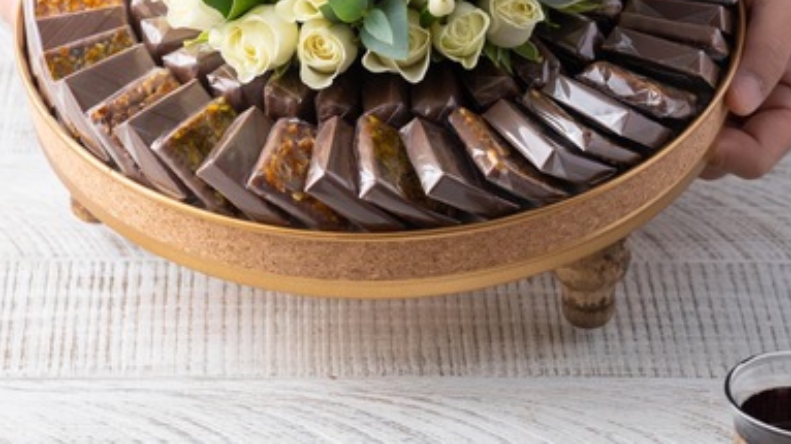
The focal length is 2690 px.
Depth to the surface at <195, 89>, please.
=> approx. 4.5 ft
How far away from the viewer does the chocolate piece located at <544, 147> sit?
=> approx. 4.3 ft
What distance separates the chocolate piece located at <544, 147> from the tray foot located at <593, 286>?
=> approx. 0.4 ft
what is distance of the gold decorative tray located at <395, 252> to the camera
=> approx. 4.3 ft
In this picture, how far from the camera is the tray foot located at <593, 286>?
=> approx. 4.6 ft
